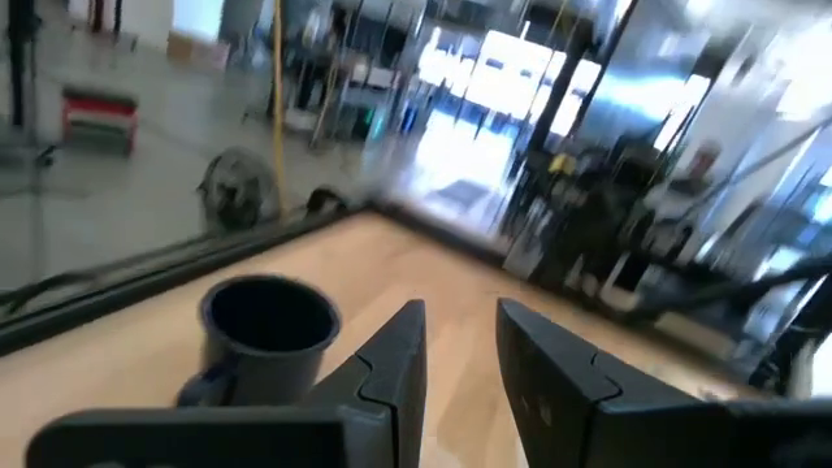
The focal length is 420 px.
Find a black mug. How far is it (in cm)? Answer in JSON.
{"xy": [269, 319], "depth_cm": 36.4}
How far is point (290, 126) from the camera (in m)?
4.64
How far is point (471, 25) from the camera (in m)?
4.29
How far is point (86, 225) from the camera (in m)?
2.16
